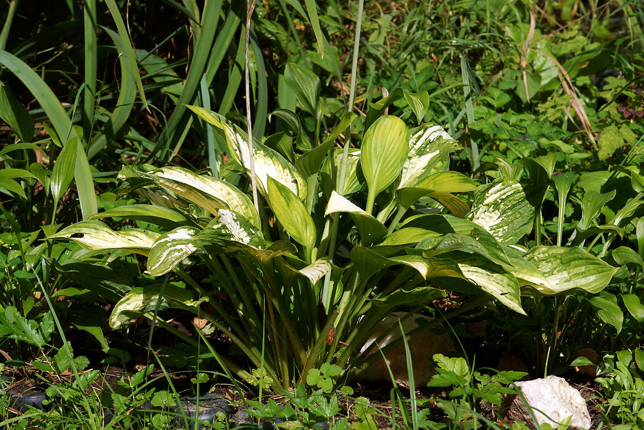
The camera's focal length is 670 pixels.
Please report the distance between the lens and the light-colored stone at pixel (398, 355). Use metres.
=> Approx. 0.752 m
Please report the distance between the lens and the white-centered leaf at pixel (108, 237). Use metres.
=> Approx. 0.631 m
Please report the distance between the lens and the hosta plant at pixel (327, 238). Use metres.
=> Approx. 0.673 m
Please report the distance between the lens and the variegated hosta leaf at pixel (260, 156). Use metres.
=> Approx. 0.681 m
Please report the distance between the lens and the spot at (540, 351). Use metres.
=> Approx. 0.718 m
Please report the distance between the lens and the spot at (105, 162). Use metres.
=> Approx. 1.015 m
